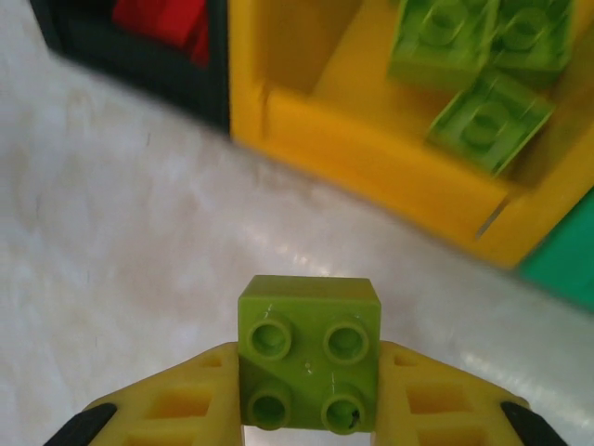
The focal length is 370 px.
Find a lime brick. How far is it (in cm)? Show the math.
Position in the image: (442, 41)
Edge pixels: (396, 32), (489, 47)
Apparent size = √((489 - 396)² + (47 - 32)²) = 94 px
Real size ≈ 3.4 cm
Depth = focal length × real size / apparent size = 370 × 3.4 / 94 = 13.4 cm
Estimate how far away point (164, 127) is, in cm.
20.3
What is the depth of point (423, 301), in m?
0.157
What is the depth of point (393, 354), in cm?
8.3
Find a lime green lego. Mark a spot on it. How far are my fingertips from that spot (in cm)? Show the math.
Where the fingertips would meet: at (299, 365), depth ≈ 9.3 cm
Lime green lego: at (308, 329), depth ≈ 7.9 cm
Ahead = object depth - fingertip depth = 7.9 - 9.3 = -1.4 cm
Right of the fingertips ≈ 0.2 cm
Down from the fingertips ≈ -1.3 cm
Distance = √(ahead² + right² + down²) = √((-1.4)² + 0.2² + (-1.3)²) = 1.9 cm
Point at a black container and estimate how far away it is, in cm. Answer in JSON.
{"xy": [79, 32], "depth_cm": 17.3}
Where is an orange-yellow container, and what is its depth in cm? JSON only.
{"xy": [308, 60], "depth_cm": 16.1}
